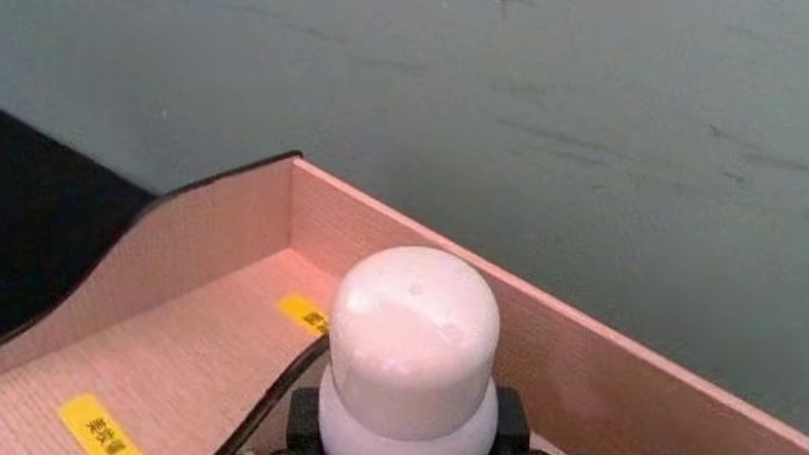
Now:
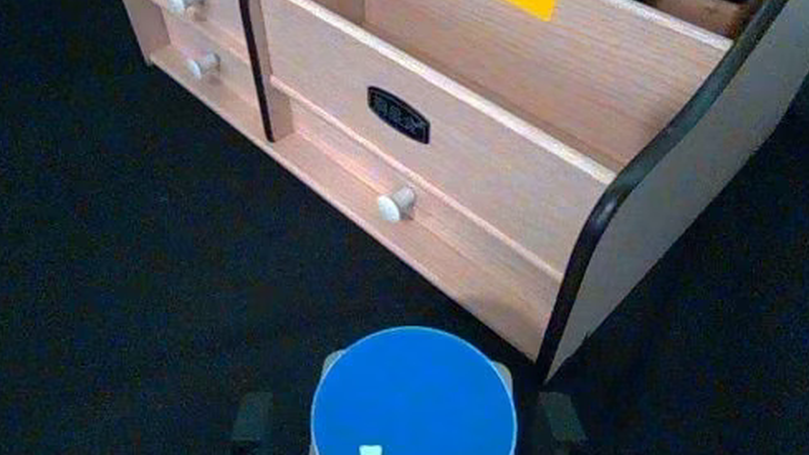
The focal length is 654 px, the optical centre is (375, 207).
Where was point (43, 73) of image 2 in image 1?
out of view
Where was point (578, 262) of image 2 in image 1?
out of view
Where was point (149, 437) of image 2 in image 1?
out of view
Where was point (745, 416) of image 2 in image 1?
out of view
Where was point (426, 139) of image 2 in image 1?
out of view
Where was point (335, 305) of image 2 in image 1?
out of view
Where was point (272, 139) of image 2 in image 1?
out of view
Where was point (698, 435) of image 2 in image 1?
out of view
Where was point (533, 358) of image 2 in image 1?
out of view
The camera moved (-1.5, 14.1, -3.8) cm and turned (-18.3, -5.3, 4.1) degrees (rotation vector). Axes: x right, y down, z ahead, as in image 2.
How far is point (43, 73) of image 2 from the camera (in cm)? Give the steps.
In image 1: out of view, so can't triangulate
Depth by eye ~ 36.8 cm
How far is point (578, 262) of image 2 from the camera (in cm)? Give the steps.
In image 1: out of view, so can't triangulate
Depth by eye ~ 17.9 cm
